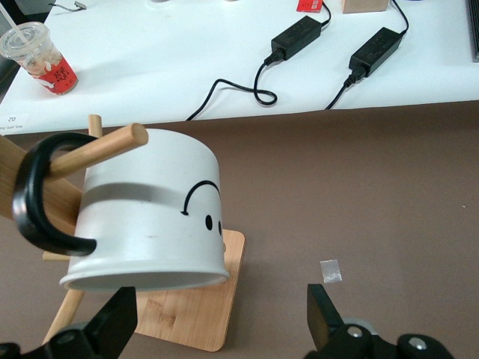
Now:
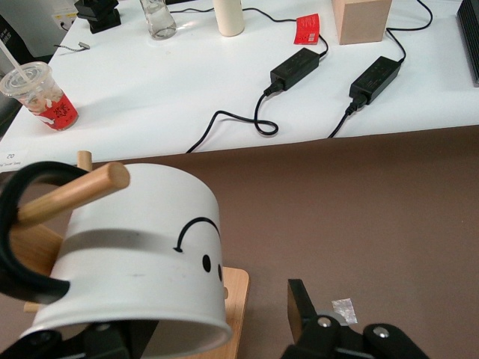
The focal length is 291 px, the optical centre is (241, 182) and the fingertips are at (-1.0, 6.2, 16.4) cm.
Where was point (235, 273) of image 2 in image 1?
[232, 234]
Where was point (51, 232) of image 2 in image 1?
[74, 185]
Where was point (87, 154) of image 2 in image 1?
[98, 118]
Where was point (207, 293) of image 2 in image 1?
[209, 248]
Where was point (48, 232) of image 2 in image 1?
[71, 185]
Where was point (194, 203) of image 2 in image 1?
[199, 166]
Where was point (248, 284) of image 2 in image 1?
[243, 245]
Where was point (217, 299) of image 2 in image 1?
[217, 252]
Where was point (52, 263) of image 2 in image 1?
[76, 212]
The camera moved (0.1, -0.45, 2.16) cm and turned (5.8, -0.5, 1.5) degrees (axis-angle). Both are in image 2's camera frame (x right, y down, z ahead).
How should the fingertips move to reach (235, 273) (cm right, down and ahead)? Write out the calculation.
Match in image 1: (232, 234)
Lens distortion: small
Corrected for the turn = (232, 234) rotated by (-5.8, 0.5, -1.5) degrees = (236, 265)
Shift in y = 265 - 273 = -8 px, too small to triangulate
Depth by eye ≈ 39.5 cm
Right of the camera = (x - centre x) · depth / focal length = (235 - 241) · 39.5 / 291 = -0.8 cm
Down from the camera = (y - centre y) · depth / focal length = (273 - 182) · 39.5 / 291 = 12.4 cm
From the fingertips = (right, down, depth) - fingertips = (-0.8, 12.4, 39.5) - (-1.0, 6.2, 16.4) = (0.2, 6.2, 23.1) cm
If I closed now, would that point be between the fingertips? no
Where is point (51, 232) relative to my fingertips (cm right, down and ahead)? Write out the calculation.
Match in image 1: (74, 185)
Lens distortion: small
Corrected for the turn = (74, 185) rotated by (-5.8, 0.5, -1.5) degrees = (77, 219)
Shift in x = 77 - 51 = 26 px
Pixels from centre = 77 - 241 = -164 px
Depth = (focal length · move right - pixels from centre · move ahead) / shift = (291 · 0.1 - (-164) · 2.16) / 26 = (29.1 - (-354.24)) / 26 = 383.34 / 26 = 14.7 cm
Right of the camera = (x - centre x) · depth / focal length = (51 - 241) · 14.7 / 291 = -9.6 cm
Down from the camera = (y - centre y) · depth / focal length = (232 - 182) · 14.7 / 291 = 2.5 cm
From the fingertips = (right, down, depth) - fingertips = (-9.6, 2.5, 14.7) - (-1.0, 6.2, 16.4) = (-8.6, -3.7, -1.7) cm
If I closed now, would that point be between the fingertips? no
